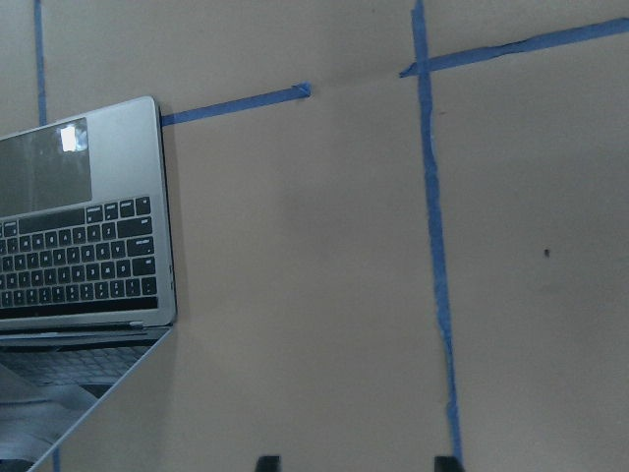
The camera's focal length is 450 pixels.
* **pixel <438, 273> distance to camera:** 334 millimeters
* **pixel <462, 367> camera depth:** 326 millimeters
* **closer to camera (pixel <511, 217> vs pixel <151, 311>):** Pixel <511, 217>
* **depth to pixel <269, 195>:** 384 millimeters
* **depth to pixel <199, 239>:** 408 millimeters
